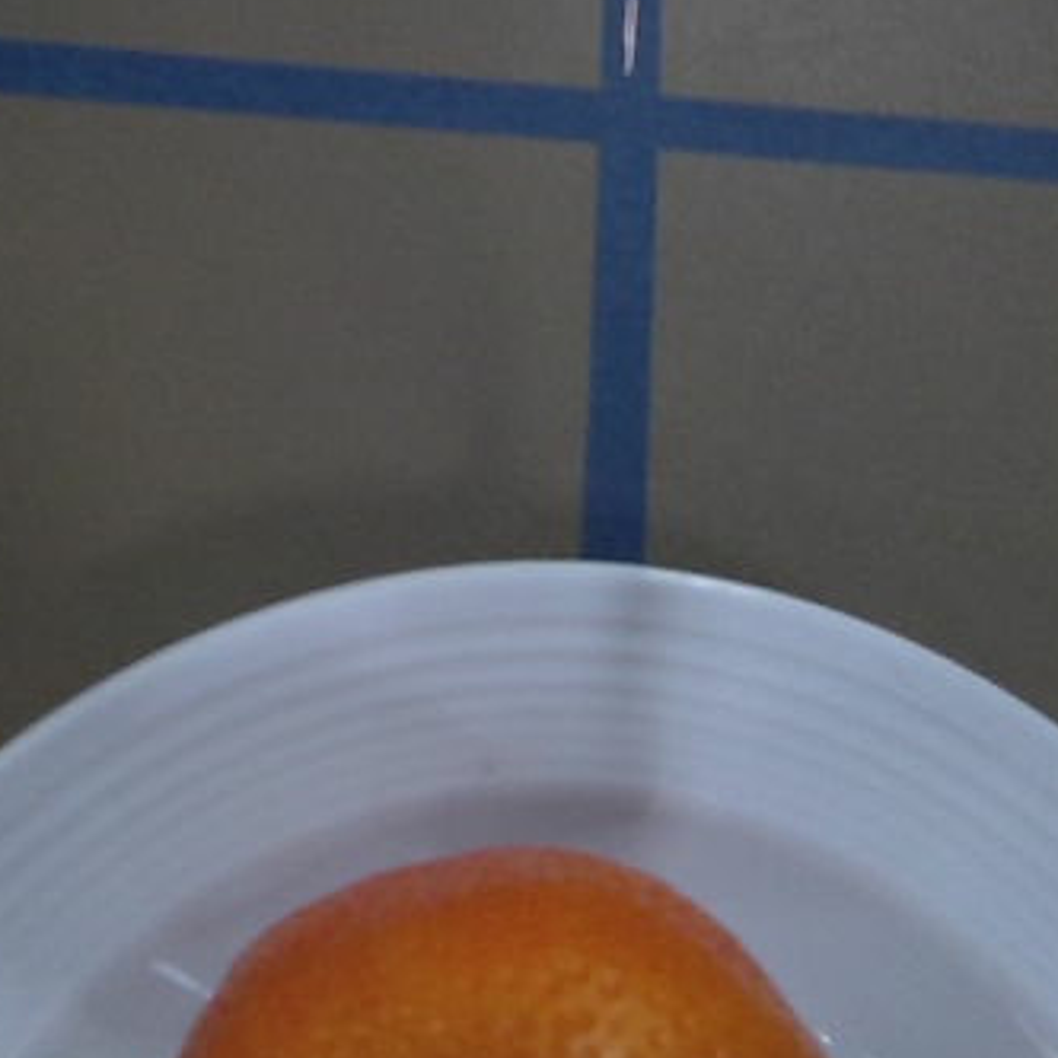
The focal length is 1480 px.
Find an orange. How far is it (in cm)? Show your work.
Position in the image: (517, 995)
Endpoints: (218, 997), (779, 997)
Size in pixels = 779 − 218 = 561 px
Physical size ≈ 5.6 cm
Depth = focal length × physical size / size in pixels = 1480 × 5.6 / 561 = 14.8 cm
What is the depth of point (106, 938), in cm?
18.2
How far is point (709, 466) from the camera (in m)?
0.233
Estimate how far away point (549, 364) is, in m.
0.236
